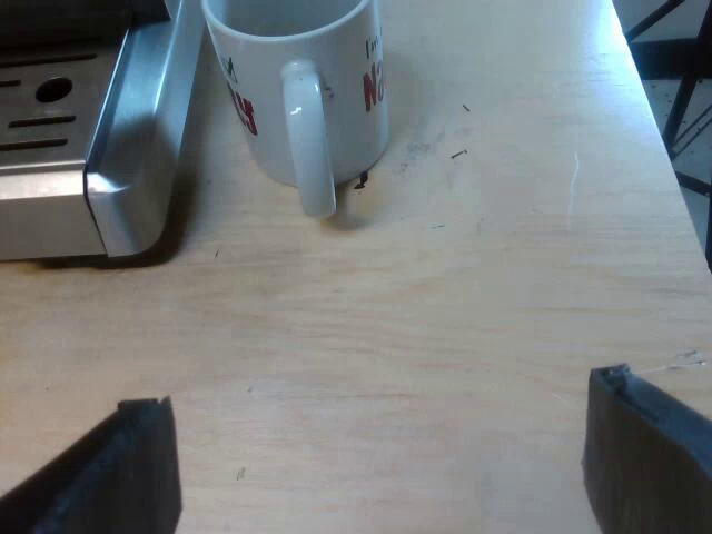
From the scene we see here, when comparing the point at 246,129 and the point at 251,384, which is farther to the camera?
the point at 246,129

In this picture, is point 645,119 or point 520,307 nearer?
point 520,307

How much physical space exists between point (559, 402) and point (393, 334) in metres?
0.079

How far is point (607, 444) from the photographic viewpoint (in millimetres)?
97

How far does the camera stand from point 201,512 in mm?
276

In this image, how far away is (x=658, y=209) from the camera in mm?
344

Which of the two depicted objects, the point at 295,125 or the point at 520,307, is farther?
the point at 520,307

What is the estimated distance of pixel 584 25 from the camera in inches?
16.93

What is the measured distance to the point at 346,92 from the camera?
32.3 centimetres

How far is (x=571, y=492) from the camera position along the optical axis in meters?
0.268

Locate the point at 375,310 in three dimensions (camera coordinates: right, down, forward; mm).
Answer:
(4, 15, 324)

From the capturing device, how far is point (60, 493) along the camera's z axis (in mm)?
79

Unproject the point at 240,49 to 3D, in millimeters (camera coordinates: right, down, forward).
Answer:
(-55, -101, 302)

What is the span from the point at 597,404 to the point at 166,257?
290 millimetres

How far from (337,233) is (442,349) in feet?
0.284

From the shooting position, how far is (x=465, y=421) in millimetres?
289

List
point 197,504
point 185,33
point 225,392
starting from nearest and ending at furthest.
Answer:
point 197,504 < point 225,392 < point 185,33

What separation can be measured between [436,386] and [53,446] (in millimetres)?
169

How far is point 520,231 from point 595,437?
0.250m

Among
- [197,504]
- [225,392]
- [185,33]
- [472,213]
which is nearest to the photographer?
[197,504]

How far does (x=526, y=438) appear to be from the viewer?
0.282 meters

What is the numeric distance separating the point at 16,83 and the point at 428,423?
0.888 ft

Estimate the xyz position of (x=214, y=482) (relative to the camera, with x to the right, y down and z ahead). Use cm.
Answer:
(-6.3, 8.4, 28.3)
